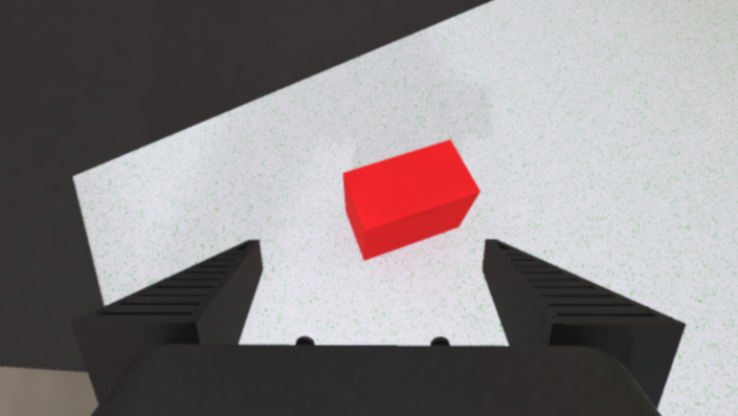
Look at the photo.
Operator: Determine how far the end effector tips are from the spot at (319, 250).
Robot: approximately 15.1 cm
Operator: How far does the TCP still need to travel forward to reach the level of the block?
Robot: approximately 9.5 cm
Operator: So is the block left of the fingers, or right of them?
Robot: right
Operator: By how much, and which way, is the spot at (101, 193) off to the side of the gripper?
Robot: left 23.1 cm
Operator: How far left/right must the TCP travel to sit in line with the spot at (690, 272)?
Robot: right 24.8 cm
